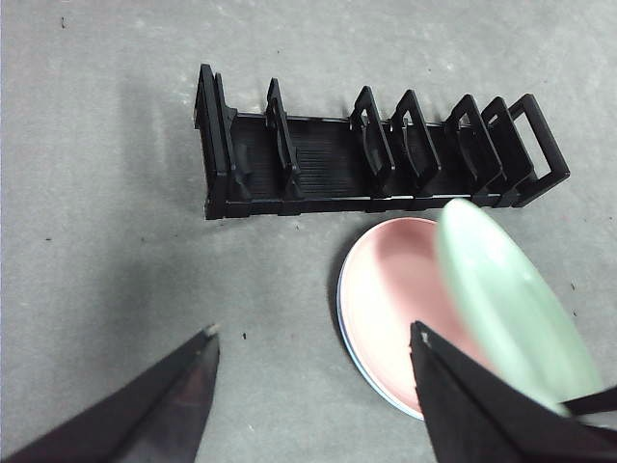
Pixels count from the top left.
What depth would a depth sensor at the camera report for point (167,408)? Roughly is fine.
Around 3 inches
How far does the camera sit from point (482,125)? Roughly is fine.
Around 19 inches
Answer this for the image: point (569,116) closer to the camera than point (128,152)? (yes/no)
No
